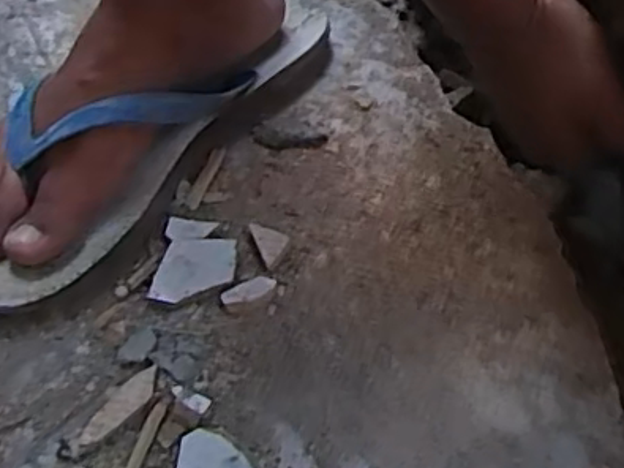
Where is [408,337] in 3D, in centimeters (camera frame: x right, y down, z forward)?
(4.8, 5.1, 44.5)

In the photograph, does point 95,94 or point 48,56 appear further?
point 48,56

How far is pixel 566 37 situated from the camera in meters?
0.385

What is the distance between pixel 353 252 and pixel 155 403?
124 millimetres

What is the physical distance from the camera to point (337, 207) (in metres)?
0.493

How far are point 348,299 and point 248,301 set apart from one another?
0.050 m

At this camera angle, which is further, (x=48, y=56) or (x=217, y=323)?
(x=48, y=56)

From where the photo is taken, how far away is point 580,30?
1.264 feet

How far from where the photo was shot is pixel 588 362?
43.0cm

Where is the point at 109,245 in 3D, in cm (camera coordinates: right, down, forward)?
(-10.1, 0.5, 46.6)

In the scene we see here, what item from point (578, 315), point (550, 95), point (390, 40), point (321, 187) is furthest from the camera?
point (390, 40)

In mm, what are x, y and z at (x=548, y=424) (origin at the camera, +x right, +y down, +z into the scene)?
(110, 88, 413)

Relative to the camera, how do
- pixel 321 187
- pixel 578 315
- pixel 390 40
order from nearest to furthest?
1. pixel 578 315
2. pixel 321 187
3. pixel 390 40

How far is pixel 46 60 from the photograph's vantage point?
0.573 m

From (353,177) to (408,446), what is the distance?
15.9 centimetres

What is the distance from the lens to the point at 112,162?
475 millimetres

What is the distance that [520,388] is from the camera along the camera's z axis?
42.5 centimetres

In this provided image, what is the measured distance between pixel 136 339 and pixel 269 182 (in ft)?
0.378

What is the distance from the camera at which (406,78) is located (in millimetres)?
549

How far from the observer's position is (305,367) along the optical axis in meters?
0.440

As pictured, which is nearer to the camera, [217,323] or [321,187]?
[217,323]

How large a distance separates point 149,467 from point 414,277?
0.156 metres

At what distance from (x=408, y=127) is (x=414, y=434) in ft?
0.623
